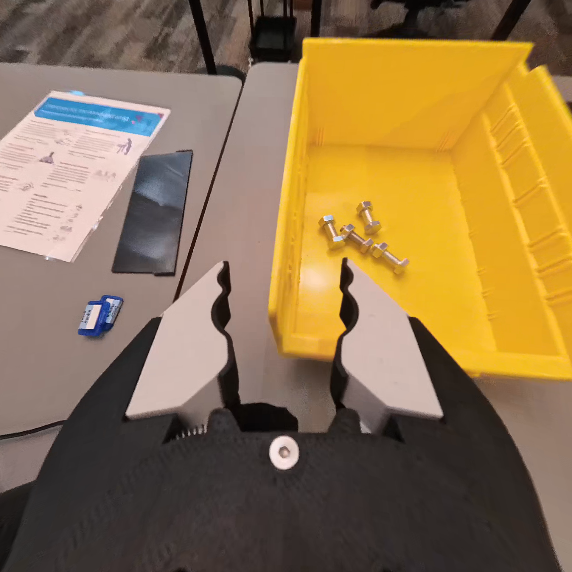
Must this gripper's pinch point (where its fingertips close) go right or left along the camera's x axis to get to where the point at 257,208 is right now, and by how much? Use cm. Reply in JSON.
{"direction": "left", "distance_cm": 3.5}

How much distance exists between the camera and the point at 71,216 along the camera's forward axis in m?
0.307

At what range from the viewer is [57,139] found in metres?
0.361

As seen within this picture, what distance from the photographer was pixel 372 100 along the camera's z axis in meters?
0.271

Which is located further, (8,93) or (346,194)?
(8,93)

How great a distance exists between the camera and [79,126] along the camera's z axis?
371 millimetres

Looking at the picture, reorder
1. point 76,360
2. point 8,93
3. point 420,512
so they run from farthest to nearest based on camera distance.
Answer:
point 8,93 > point 76,360 > point 420,512

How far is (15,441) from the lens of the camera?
20.8 cm

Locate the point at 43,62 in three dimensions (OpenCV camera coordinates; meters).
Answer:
(-1.639, -1.512, 1.625)

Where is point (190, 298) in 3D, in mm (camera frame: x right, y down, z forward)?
(-40, 5, 100)

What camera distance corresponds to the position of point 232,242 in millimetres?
279

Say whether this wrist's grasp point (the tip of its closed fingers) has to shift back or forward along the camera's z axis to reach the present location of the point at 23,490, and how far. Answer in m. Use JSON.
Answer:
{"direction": "forward", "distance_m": 0.025}

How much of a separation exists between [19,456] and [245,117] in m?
0.454

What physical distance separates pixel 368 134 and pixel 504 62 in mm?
131

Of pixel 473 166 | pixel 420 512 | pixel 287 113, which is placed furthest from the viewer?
pixel 287 113

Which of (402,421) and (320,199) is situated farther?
(320,199)

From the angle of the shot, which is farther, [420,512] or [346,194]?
[346,194]

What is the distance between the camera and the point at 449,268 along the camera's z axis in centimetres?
25.0

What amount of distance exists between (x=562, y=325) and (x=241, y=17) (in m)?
2.694

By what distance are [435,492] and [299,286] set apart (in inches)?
8.13

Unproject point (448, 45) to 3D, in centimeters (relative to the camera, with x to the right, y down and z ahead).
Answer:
(15.3, -22.7, 22.6)

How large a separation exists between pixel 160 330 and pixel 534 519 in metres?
0.102

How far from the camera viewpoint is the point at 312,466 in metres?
0.047

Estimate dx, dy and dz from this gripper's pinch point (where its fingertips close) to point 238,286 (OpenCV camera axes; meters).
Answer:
(-0.051, 0.016, 0.106)

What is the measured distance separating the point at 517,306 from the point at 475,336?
0.040 meters

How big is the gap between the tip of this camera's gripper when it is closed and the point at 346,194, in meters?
0.181

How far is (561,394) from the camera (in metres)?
0.205
